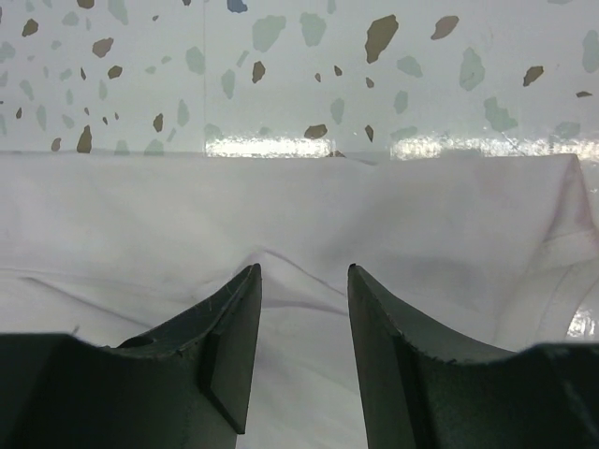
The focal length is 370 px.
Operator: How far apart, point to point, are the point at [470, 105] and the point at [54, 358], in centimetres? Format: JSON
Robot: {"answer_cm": 19.8}
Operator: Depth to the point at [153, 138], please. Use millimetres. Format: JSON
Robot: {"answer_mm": 256}
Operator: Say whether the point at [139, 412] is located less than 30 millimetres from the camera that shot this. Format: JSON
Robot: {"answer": false}
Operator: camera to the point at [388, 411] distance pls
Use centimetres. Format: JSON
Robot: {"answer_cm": 7.8}
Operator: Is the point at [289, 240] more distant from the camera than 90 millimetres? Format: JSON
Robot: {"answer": true}
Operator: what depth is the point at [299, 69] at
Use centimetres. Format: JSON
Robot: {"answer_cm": 21.2}
